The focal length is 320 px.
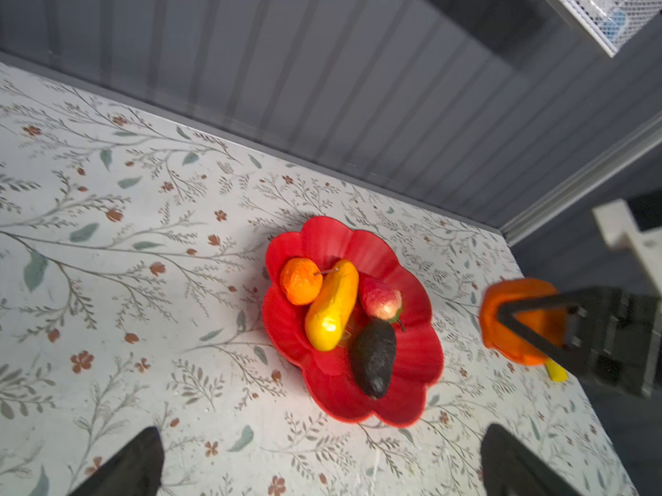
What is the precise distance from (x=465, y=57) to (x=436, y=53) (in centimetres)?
5.0

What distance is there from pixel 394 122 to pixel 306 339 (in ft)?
1.301

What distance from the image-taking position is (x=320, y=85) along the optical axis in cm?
50.5

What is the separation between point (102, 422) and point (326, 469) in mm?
205

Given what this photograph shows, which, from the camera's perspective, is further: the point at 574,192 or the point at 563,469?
the point at 574,192

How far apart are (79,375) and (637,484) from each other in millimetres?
903

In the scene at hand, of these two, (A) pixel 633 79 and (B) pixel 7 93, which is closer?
(B) pixel 7 93

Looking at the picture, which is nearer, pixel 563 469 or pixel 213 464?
pixel 213 464

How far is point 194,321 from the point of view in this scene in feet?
1.061

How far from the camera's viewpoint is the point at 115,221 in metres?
0.337

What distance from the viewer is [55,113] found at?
0.369 metres

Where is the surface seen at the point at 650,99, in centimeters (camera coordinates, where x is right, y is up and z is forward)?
(60.2, 26.2, 63.5)

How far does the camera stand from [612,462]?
0.559 metres

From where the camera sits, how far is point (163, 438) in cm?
25.9

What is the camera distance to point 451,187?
28.97 inches

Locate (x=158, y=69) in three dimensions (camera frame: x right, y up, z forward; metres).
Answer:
(-0.241, 0.233, 0.448)

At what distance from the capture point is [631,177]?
0.702 metres
